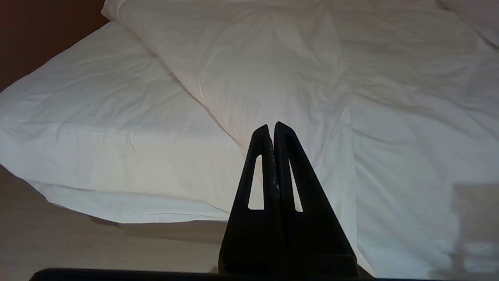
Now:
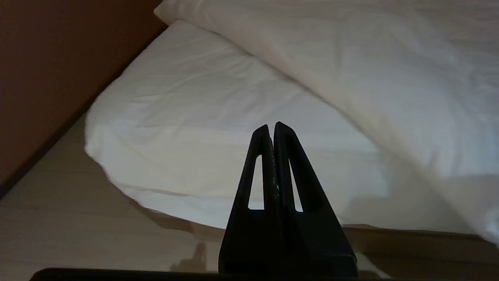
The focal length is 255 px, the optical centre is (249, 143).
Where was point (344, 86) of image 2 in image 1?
[201, 86]
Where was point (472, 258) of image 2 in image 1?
hidden
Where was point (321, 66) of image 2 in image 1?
[188, 66]
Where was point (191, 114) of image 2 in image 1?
[74, 112]
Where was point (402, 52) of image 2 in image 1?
[273, 52]
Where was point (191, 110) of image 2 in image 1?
[74, 108]
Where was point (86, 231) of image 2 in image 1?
[22, 226]
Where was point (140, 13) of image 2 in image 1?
hidden
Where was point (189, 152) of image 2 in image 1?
[74, 148]
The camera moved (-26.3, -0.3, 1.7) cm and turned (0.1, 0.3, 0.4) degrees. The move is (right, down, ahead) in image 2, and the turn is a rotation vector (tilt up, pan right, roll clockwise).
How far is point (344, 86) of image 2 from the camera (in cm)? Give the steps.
Same point in image 1: (201, 86)
Lens distortion: small
Corrected for the turn = (201, 86) rotated by (-0.1, -0.3, -0.4) degrees = (199, 87)
Disparity in x = 199 − 344 = -145 px
Pixels from centre = 199 − 249 = -50 px
Depth = (focal length × move right − pixels from centre × move ahead) / disparity = (255 × (-26.3) − (-50) × 1.7) / (-145) = (-6706.5 − (-85)) / (-145) = -6621.5 / (-145) = 45.7 cm
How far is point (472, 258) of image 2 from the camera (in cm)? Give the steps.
Same point in image 1: hidden, so can't triangulate
Estimated depth ≈ 78.3 cm
